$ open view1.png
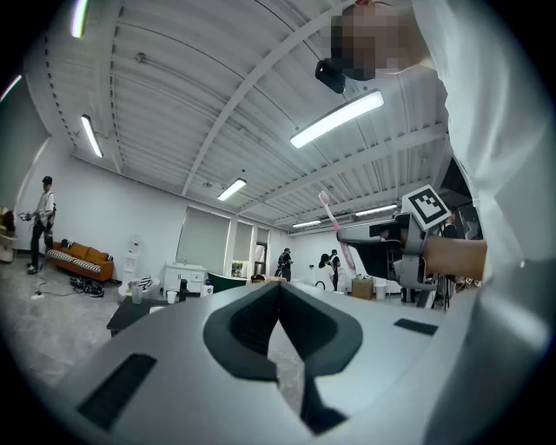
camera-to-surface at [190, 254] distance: 3.4 m
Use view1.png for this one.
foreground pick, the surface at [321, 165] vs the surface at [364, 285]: The surface at [321, 165]
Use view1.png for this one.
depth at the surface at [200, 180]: 2.9 m
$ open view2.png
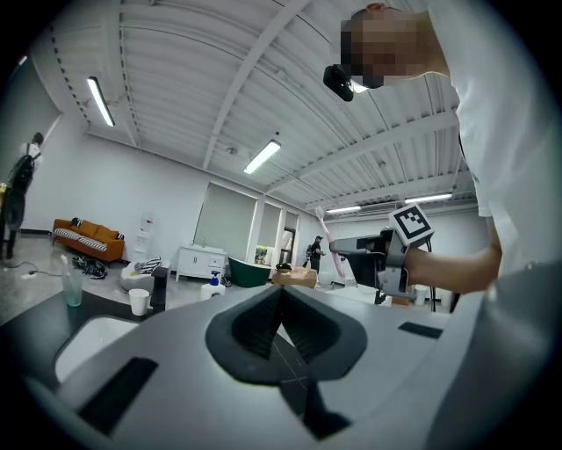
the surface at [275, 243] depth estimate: 4.6 m
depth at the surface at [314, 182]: 3.3 m
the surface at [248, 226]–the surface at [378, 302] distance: 3.6 m
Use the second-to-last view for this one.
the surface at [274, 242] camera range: 5.6 m
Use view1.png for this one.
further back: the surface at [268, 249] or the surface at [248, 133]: The surface at [268, 249]
